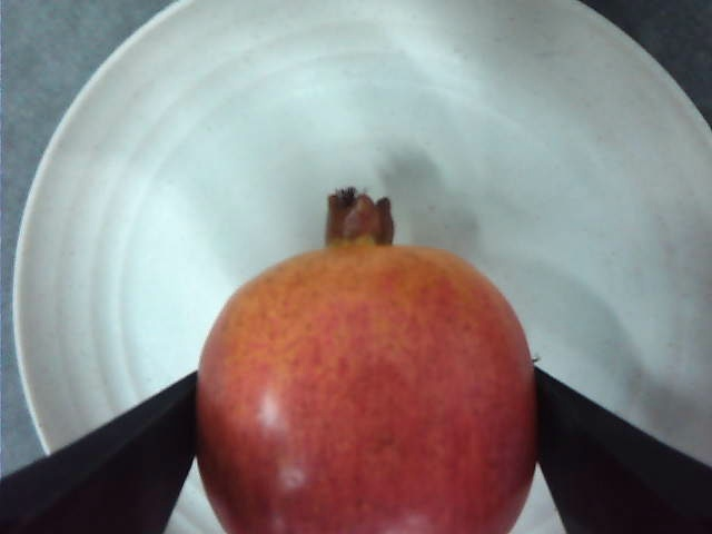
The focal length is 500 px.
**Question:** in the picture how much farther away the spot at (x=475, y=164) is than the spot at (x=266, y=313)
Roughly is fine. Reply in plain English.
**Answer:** Along the optical axis, the spot at (x=475, y=164) is offset behind the spot at (x=266, y=313) by 5 cm.

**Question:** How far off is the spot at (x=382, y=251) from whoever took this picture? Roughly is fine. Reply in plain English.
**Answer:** From where the picture was taken, the spot at (x=382, y=251) is about 10 cm away.

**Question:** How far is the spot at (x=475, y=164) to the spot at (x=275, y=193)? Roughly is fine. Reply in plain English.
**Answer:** The distance from the spot at (x=475, y=164) to the spot at (x=275, y=193) is 6 cm.

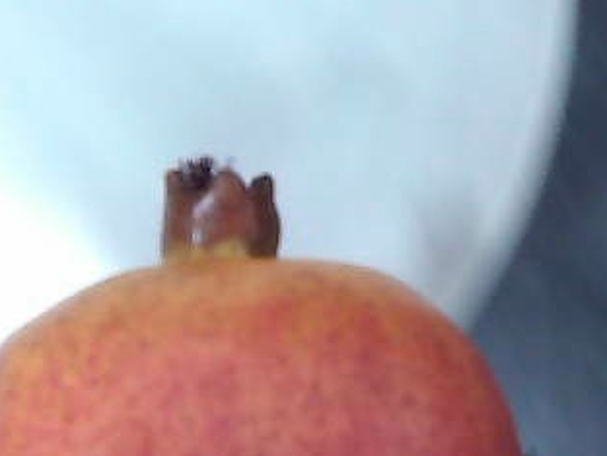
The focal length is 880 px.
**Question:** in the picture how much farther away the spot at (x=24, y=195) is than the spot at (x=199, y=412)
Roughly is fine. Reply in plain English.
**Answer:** Along the optical axis, the spot at (x=24, y=195) is offset behind the spot at (x=199, y=412) by 10 cm.

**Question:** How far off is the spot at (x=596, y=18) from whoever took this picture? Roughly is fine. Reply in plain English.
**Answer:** From where the picture was taken, the spot at (x=596, y=18) is about 18 cm away.

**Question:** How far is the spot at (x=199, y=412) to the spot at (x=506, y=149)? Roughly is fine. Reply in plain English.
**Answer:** The distance from the spot at (x=199, y=412) to the spot at (x=506, y=149) is 12 cm.

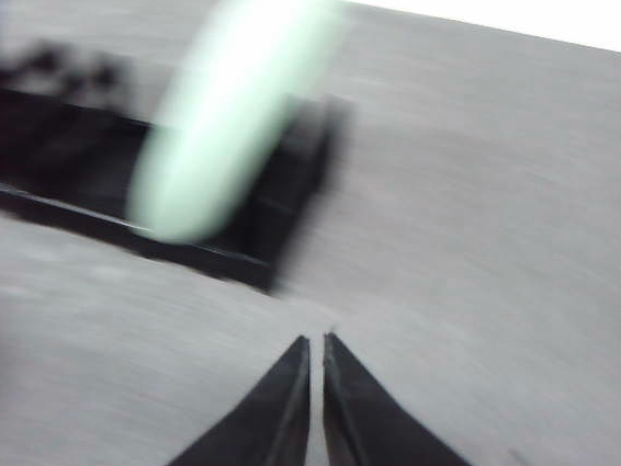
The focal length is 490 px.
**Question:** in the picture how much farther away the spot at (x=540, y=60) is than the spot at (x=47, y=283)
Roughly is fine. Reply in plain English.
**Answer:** Along the optical axis, the spot at (x=540, y=60) is offset behind the spot at (x=47, y=283) by 24 cm.

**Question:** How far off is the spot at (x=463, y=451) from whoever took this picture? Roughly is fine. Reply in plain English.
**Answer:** From where the picture was taken, the spot at (x=463, y=451) is about 25 cm away.

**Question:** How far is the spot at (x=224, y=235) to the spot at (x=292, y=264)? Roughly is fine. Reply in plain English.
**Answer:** The distance from the spot at (x=224, y=235) to the spot at (x=292, y=264) is 5 cm.

